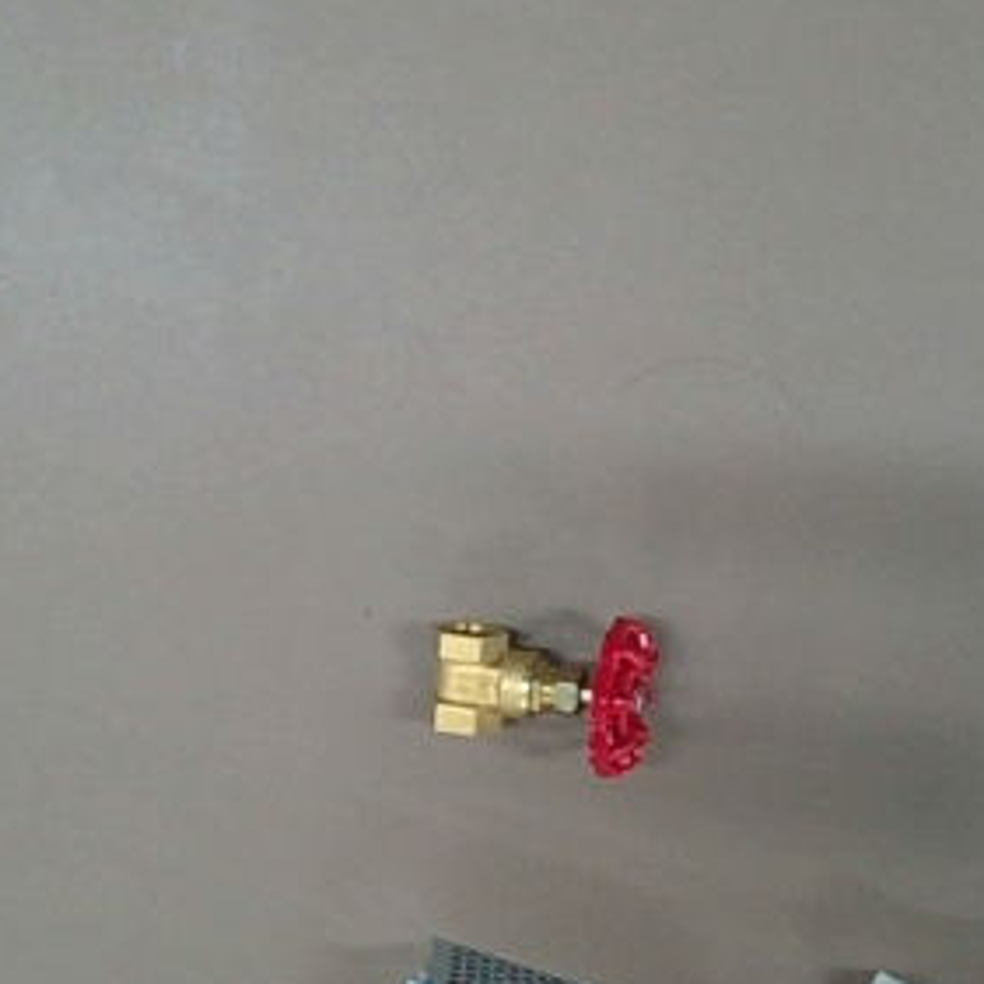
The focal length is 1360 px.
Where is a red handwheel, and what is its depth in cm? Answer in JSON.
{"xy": [625, 656], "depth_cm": 42.8}
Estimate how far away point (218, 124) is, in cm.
44.7
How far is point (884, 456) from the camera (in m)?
0.454
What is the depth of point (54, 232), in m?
0.454
